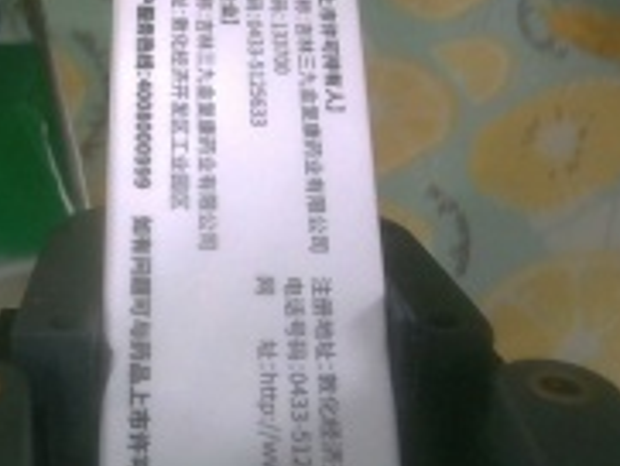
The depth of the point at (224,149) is three inches.
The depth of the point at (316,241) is three inches.
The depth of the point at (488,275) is nine inches.
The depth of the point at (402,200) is nine inches.
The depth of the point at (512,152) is ten inches.
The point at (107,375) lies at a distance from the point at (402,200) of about seven inches.
